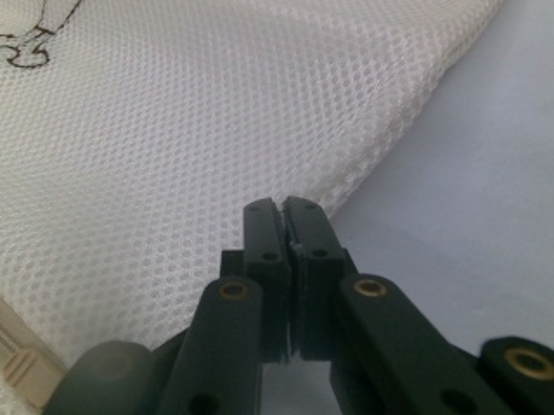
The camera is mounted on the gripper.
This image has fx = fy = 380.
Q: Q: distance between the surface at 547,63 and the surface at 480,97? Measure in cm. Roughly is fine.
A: From the surface at 547,63 to the surface at 480,97 it is 4 cm.
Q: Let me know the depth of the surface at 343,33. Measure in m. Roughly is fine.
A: The range from the camera to the surface at 343,33 is 0.16 m.
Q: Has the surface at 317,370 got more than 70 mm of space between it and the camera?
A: Yes
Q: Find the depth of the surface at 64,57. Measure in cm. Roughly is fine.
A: The surface at 64,57 sits 20 cm from the camera.
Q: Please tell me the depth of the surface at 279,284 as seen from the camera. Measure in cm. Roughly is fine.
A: From where the picture was taken, the surface at 279,284 is about 8 cm away.
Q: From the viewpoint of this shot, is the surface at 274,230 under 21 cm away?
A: Yes
